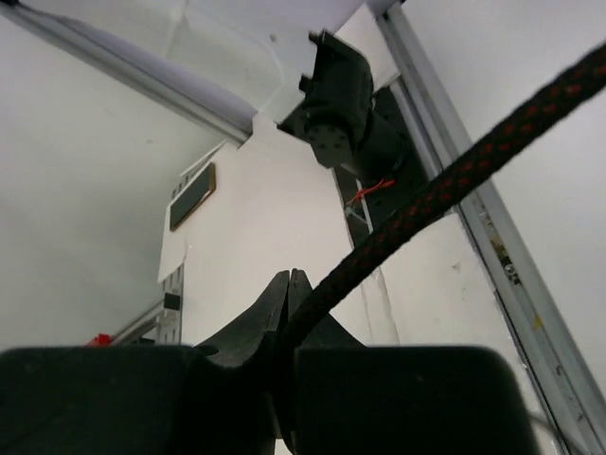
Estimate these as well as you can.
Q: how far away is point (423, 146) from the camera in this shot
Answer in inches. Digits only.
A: 14.9
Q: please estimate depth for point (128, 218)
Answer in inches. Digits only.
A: 34.8
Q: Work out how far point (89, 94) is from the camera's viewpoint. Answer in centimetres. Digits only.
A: 63.4
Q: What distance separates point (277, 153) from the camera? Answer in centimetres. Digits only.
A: 59.5
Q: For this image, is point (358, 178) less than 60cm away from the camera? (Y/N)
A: Y.
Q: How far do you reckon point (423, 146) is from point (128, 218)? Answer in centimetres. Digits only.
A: 74.1
